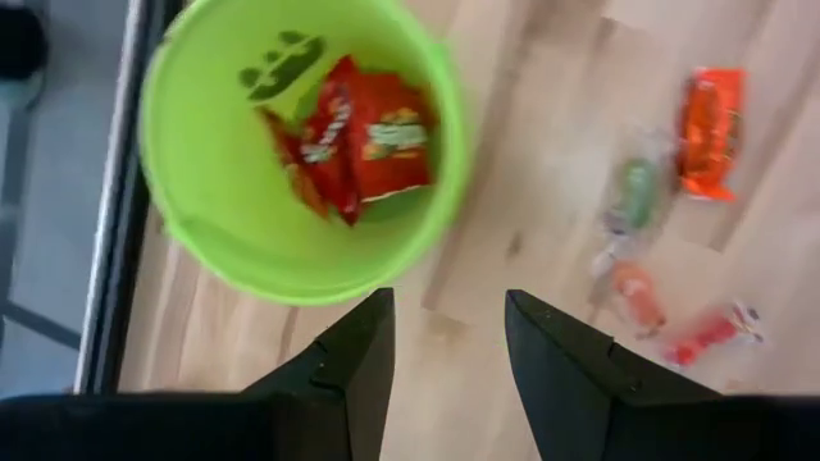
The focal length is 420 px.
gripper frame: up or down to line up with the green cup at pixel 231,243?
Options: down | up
down
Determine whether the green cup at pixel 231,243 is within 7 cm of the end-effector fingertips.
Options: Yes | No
No
